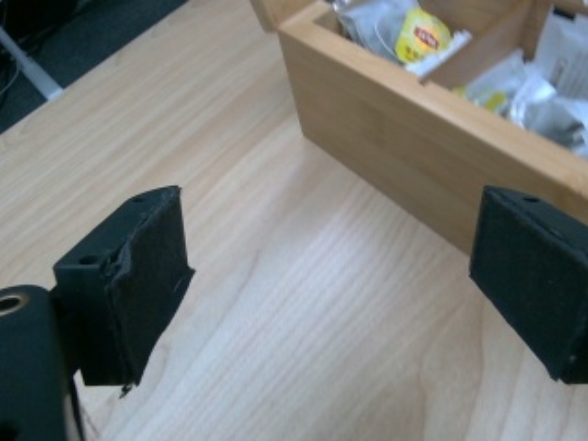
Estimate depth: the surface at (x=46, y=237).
247 millimeters.
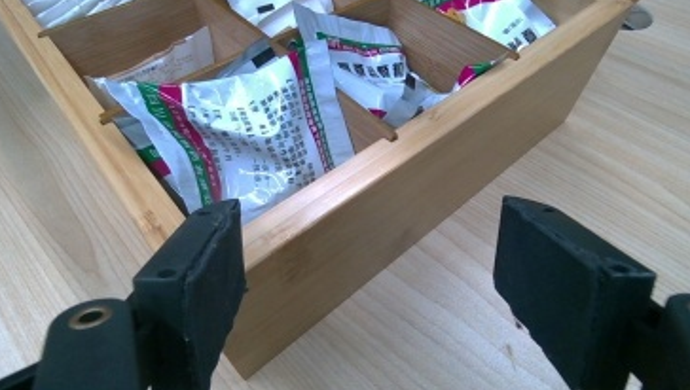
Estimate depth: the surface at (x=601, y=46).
202 millimeters.
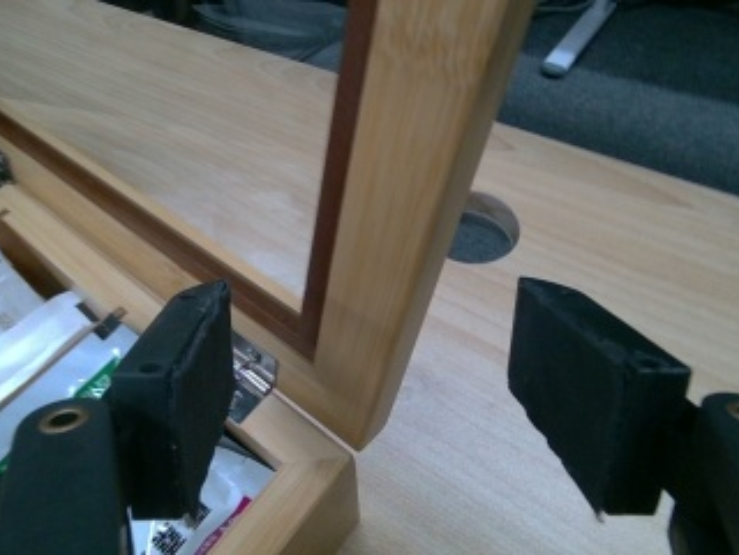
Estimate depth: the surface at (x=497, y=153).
295 millimeters.
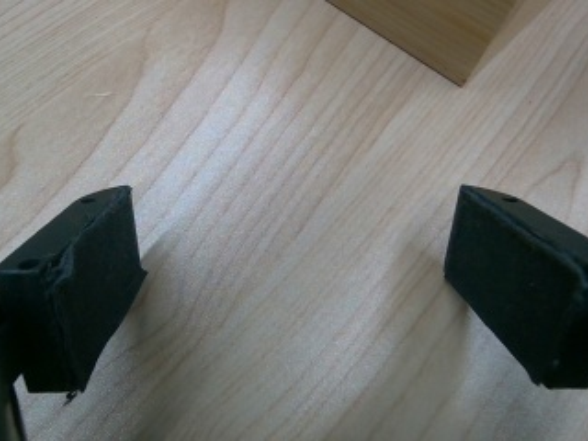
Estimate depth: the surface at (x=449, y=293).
102 millimeters.
